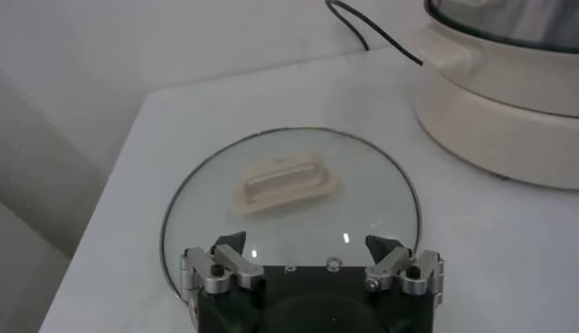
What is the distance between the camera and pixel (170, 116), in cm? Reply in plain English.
The distance from the camera to pixel (170, 116) is 51.8 centimetres.

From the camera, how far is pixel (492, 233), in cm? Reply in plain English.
Seen from the camera, pixel (492, 233) lies at a depth of 28.8 centimetres.

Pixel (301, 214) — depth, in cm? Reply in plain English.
The estimated depth of pixel (301, 214) from the camera is 32.5 centimetres.

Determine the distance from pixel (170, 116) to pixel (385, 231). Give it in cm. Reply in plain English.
Straight-line distance, pixel (170, 116) to pixel (385, 231): 40.7 centimetres.

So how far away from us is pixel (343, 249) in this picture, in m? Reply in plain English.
Pixel (343, 249) is at a depth of 0.292 metres.

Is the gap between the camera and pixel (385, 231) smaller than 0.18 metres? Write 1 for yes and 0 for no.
0

